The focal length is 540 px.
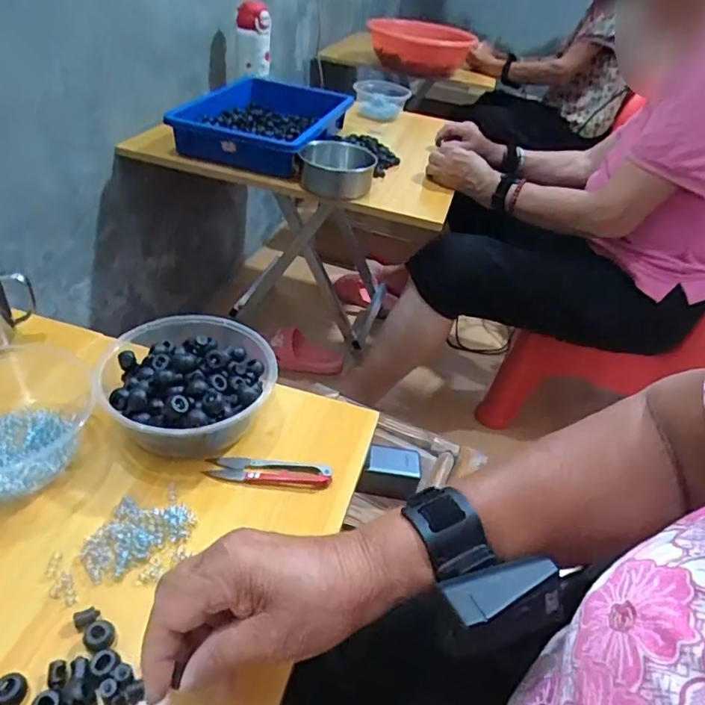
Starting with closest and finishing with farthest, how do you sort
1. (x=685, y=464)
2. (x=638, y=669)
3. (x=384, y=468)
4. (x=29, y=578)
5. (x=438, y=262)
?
(x=638, y=669) → (x=685, y=464) → (x=29, y=578) → (x=384, y=468) → (x=438, y=262)

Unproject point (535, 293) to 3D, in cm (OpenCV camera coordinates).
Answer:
(33.1, -10.6, 97.1)

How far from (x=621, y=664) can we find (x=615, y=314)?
84.8 cm

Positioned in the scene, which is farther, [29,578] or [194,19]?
[194,19]

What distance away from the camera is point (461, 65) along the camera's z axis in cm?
156.1

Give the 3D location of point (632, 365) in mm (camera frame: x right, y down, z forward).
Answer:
(585, 27, 1126)

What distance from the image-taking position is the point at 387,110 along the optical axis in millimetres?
1201

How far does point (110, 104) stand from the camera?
0.892 m

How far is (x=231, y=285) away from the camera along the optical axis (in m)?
1.419

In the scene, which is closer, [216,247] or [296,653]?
[296,653]

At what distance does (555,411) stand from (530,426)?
2.50 inches

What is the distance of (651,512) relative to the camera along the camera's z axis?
0.989ft

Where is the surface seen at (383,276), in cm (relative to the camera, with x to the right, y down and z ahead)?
(8.7, -21.3, 151.1)

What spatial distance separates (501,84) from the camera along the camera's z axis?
5.431ft

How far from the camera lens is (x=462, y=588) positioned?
27.3cm

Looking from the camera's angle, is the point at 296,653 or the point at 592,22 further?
the point at 592,22

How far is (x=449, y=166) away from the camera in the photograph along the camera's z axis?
94.5 centimetres

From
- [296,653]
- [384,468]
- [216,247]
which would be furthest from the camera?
[216,247]

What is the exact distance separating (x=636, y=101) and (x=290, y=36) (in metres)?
1.094

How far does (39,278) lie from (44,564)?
0.582m

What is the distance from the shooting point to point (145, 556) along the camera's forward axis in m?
0.375

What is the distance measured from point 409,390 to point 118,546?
93.5 cm

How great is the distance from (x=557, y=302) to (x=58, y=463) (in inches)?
32.80
